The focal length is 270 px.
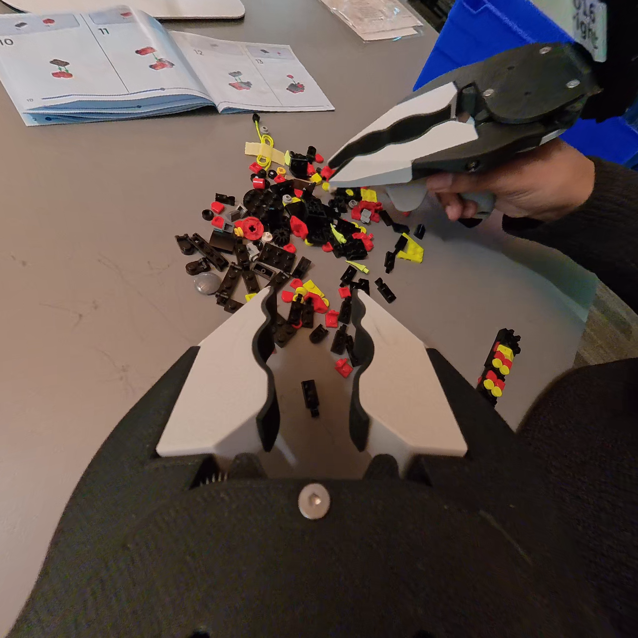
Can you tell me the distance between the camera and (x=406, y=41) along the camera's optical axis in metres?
0.45

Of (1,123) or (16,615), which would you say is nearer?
(16,615)

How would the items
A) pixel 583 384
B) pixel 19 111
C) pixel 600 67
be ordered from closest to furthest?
pixel 600 67 < pixel 19 111 < pixel 583 384

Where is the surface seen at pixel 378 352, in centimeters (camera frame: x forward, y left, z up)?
(9.2, -2.0, -1.1)

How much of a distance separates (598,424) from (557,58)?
25.4cm

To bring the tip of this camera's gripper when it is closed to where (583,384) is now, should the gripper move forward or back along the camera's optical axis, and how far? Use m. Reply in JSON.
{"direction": "forward", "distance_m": 0.089}

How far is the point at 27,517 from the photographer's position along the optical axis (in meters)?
0.11

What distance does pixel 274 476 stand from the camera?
0.479 ft

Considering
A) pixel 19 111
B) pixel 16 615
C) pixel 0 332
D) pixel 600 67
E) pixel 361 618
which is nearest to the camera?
pixel 361 618

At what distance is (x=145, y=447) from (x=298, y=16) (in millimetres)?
518

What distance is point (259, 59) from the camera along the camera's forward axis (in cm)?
28.6

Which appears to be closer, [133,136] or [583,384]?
[133,136]

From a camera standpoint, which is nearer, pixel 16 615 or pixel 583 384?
pixel 16 615

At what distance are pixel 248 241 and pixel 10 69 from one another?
7.46 inches

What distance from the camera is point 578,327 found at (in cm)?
30.2

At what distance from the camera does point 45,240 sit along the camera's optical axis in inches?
5.93

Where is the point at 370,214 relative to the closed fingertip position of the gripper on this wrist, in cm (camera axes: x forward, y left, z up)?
(9.2, -4.7, 8.1)

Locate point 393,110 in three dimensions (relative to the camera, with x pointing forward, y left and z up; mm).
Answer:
(205, -57, 160)

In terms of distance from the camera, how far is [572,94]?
0.15m

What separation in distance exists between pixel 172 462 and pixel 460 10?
49.1 centimetres

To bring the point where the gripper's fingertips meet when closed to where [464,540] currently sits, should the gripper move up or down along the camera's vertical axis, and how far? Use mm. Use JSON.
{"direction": "down", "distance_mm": 52}

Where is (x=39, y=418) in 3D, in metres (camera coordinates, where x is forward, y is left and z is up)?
(0.122, 0.128, -0.045)

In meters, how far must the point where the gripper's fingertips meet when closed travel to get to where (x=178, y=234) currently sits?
0.11

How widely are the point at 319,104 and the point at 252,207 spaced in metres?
0.18

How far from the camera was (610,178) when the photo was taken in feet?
0.68

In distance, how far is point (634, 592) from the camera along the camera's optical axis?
0.454 ft

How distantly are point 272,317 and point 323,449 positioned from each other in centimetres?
9.5
